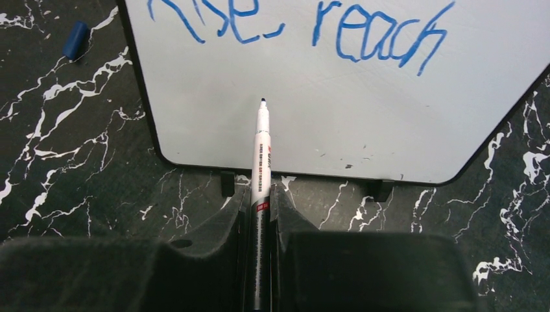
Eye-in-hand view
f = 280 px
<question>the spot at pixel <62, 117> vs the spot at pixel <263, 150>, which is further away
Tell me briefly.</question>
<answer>I think the spot at pixel <62, 117>.</answer>
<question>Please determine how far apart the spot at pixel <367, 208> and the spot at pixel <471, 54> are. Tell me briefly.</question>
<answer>Looks like 0.175 m.</answer>
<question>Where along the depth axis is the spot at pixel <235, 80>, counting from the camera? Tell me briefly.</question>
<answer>The spot at pixel <235, 80> sits about 0.207 m away.</answer>
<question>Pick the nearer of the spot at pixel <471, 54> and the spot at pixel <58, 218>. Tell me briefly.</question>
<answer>The spot at pixel <471, 54> is closer to the camera.</answer>
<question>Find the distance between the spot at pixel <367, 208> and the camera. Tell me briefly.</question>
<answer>Depth: 0.309 m.</answer>
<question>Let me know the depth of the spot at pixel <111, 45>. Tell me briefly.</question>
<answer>Depth: 0.305 m.</answer>
